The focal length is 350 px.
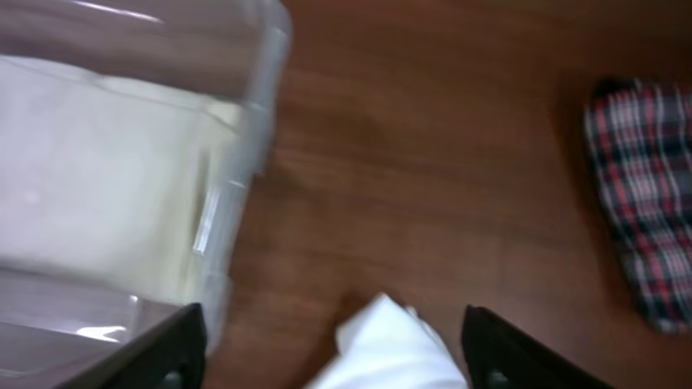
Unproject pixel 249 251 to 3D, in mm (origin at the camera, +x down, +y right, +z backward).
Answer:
(53, -86, -322)

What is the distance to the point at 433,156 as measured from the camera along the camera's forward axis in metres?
0.368

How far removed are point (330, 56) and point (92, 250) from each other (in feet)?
0.964

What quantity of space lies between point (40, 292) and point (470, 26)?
20.27 inches

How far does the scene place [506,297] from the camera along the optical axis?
335 mm

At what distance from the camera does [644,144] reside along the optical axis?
338 mm

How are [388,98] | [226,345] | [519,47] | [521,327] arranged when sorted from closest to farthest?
[226,345] < [521,327] < [388,98] < [519,47]

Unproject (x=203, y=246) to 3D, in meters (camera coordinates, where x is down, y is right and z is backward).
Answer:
(0.046, -0.120, -0.301)

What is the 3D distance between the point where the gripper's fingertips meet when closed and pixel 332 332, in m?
0.233

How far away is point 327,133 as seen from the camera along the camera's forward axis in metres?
0.362

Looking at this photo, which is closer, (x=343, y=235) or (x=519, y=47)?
(x=343, y=235)

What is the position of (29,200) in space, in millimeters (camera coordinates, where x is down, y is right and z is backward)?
(6, -258, -286)

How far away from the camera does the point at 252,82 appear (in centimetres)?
35.6

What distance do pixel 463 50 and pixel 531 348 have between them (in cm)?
40.9

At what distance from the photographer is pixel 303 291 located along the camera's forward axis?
1.041 ft

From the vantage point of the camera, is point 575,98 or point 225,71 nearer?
point 225,71

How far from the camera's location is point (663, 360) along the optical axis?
33.4 centimetres

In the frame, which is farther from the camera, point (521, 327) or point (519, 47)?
point (519, 47)

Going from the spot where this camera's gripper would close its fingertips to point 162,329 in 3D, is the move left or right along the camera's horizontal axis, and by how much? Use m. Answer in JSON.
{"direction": "left", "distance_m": 0.038}

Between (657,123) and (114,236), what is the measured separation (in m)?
0.510

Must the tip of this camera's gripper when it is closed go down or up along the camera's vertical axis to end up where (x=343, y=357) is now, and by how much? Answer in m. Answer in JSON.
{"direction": "down", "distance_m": 0.102}

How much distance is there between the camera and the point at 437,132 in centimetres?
37.6

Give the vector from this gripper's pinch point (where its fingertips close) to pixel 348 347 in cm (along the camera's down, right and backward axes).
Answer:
(9.5, 0.5, -19.9)

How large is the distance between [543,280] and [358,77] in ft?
0.926

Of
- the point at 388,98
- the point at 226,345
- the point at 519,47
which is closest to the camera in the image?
the point at 226,345

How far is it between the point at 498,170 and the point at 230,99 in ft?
0.934

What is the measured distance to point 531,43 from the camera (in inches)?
16.68
